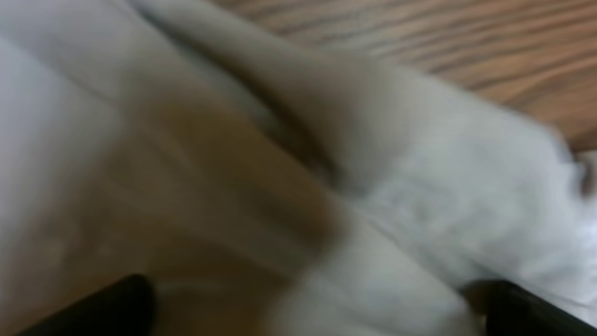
In camera coordinates, the point at column 300, row 23 has a depth of ten centimetres.
From where the picture was taken, the point at column 258, row 140 is about ten centimetres away.
The z-distance from the camera to the point at column 539, row 67 is ten centimetres.
